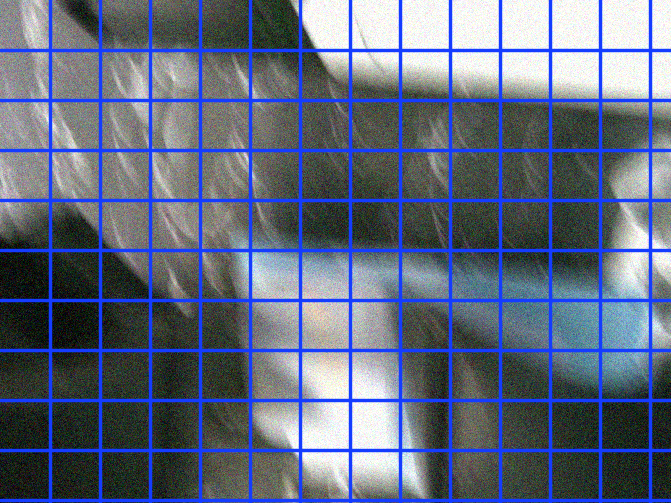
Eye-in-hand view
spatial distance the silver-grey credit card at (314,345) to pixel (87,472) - 0.088 metres
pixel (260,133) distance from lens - 0.171 metres
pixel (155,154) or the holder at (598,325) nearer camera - the holder at (598,325)
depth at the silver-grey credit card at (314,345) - 0.145 metres
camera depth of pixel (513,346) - 0.123 metres
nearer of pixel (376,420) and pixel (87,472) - pixel (87,472)
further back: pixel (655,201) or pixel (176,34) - pixel (176,34)
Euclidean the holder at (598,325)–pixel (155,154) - 0.208 metres
